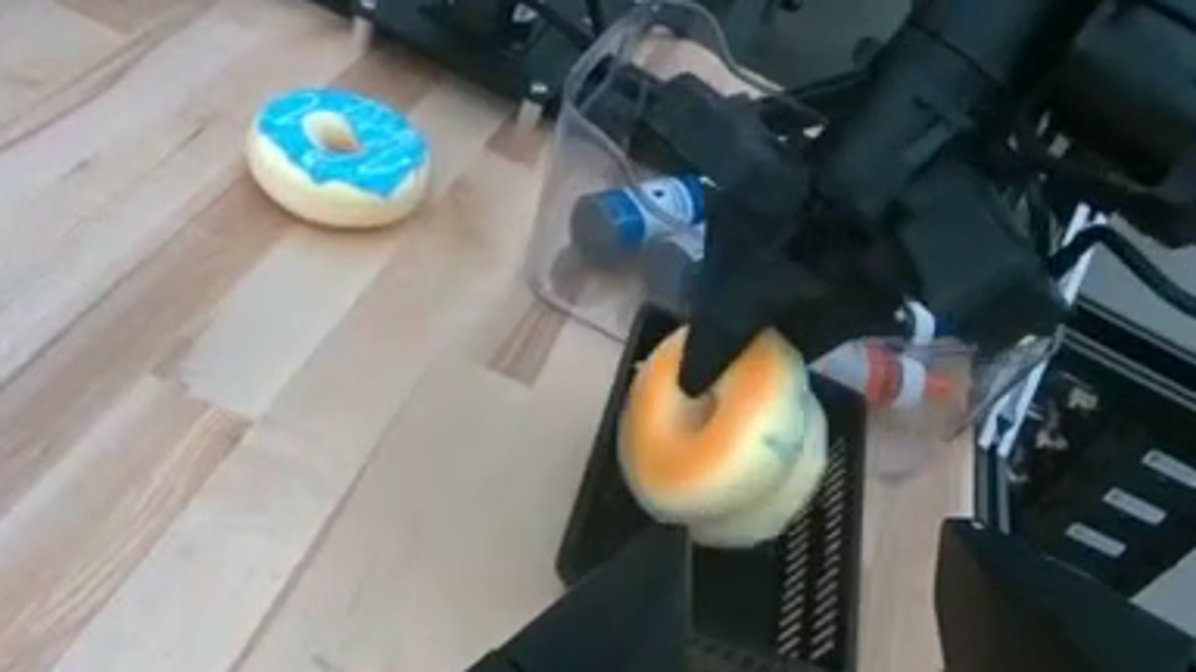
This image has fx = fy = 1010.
If you measured straight from the small black basket at pixel (767, 586) to the donut at pixel (337, 154) with a ruler, what would you get?
A) 28.2 centimeters
B) 51.3 centimeters
A)
Tell me the distance from the viewpoint to the donut at pixel (337, 154).
A) 24.4 centimeters
B) 90.9 centimeters
C) 47.1 centimeters
D) 12.6 centimeters
C)
Measure the width of the donut at pixel (337, 154) from the image.
A) 11.8 centimeters
B) 8.1 centimeters
B)
